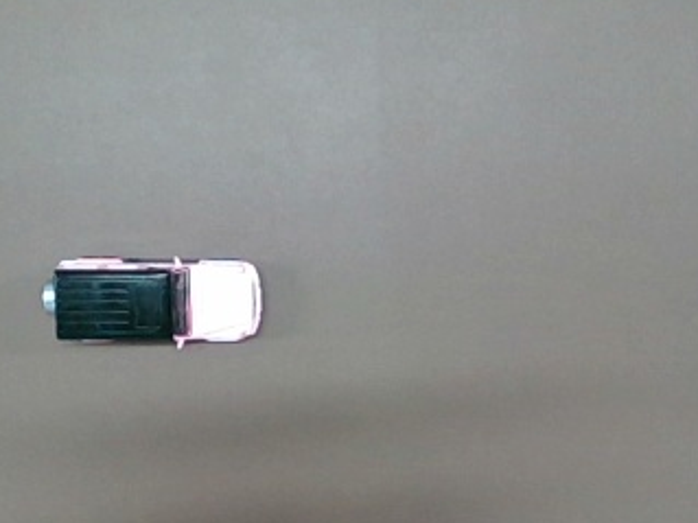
<question>What's the depth of the spot at (679,20) in this frame? I need it in mm.</question>
<answer>569 mm</answer>
<question>What distance is the spot at (366,1) from the camera at? I need it in mm.</question>
<answer>559 mm</answer>
<question>what is distance of the spot at (596,355) to the camera
I need it in mm.</question>
<answer>577 mm</answer>
